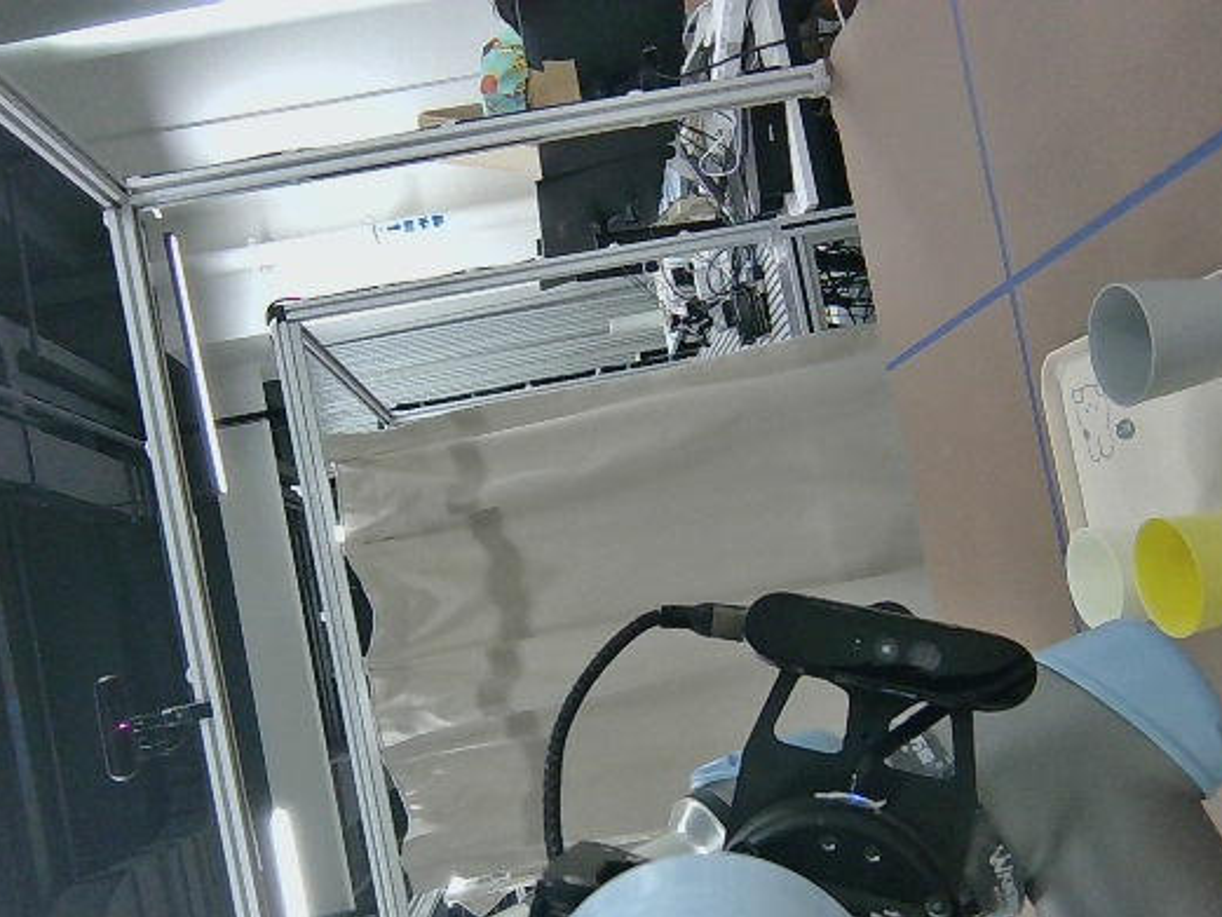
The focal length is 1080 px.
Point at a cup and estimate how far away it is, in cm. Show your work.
Position in the image: (1164, 338)
Opposite edges: (1169, 280), (1181, 390)
Size in the image = √((1181 - 1169)² + (390 - 280)²) = 111 px
True size ≈ 6.7 cm
Depth = focal length · true size / size in the image = 1080 · 6.7 / 111 = 65.2 cm
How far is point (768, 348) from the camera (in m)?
1.950
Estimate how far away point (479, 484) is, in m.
1.950
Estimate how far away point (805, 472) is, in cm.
195.5
